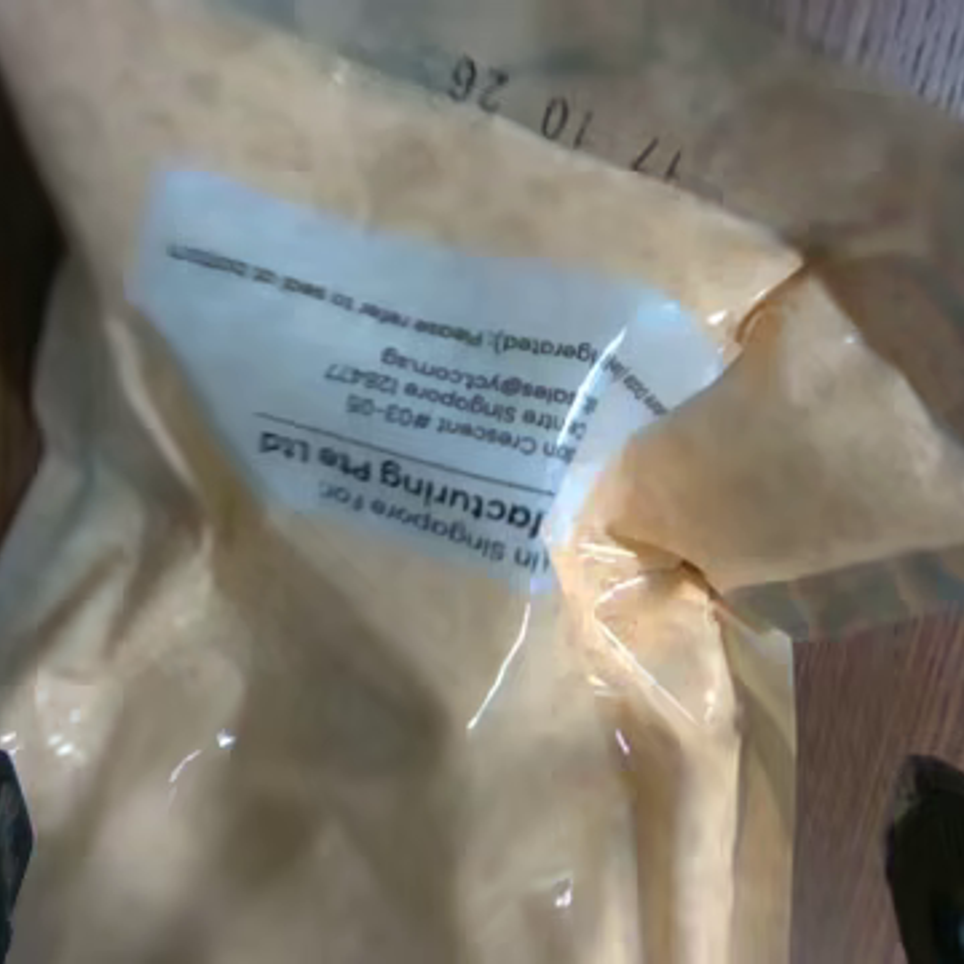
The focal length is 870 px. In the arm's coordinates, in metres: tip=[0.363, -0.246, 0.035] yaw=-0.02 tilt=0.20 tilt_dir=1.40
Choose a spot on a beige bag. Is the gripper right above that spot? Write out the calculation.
Beige bag: pixel (528, 427)
Where the gripper would land: (451, 644)
Offset right in the picture ≈ 0.007 m
Offset up in the picture ≈ 0.041 m
Picture right, in the arm's axes = (cos(yaw), sin(yaw)) = (cos(-0.02), sin(-0.02)) = (1.000, -0.020)
Picture up, in the arm's axes = (-sin(yaw), cos(yaw)) = (0.020, 1.000)
Move = offset right · picture right + offset up · picture up = 0.007 · (1.000, -0.020) + 0.041 · (0.020, 1.000) = (0.008, 0.041) m
Target = tip + move = (0.363, -0.246) + (0.008, 0.041) = (0.371, -0.205) m
Distance to move = √(0.008² + 0.041²) = 0.042 m
Lined up (within 0.02 m)? 0.042 ≥ 0.02, so no
